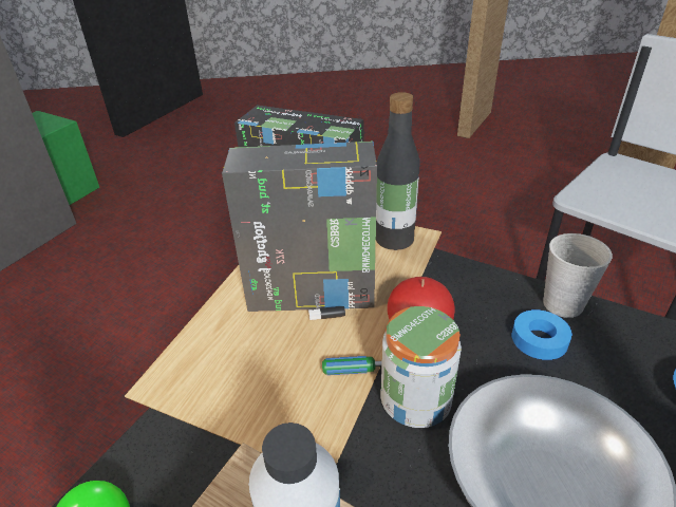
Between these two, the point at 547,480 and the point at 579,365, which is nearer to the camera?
the point at 547,480

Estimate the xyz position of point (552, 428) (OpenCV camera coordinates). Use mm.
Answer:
(221, 180, 559)

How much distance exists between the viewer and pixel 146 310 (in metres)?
1.981

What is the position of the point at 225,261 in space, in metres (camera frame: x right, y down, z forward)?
(-0.474, 0.033, 2.200)

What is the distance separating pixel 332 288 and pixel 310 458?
414 mm

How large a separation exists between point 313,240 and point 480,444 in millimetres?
290

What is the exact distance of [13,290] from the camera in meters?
2.086

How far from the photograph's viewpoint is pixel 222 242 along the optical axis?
2306 mm

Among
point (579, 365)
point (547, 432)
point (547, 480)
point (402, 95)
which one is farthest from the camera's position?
point (402, 95)

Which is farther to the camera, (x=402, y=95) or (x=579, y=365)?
(x=402, y=95)

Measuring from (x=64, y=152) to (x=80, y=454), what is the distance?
1553 mm

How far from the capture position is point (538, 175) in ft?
8.735

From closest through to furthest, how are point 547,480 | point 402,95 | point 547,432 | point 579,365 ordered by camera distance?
1. point 547,480
2. point 547,432
3. point 579,365
4. point 402,95

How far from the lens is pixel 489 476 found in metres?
0.525

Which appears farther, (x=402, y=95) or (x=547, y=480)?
(x=402, y=95)

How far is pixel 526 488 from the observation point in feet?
1.698

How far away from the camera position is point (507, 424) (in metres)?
0.561

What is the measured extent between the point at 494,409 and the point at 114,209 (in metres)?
2.380

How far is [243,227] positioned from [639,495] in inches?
18.83

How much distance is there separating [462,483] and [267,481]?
0.791ft

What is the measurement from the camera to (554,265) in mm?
664

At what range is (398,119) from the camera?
70.2 centimetres

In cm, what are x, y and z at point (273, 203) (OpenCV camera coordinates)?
(-7.6, -5.8, 61.1)
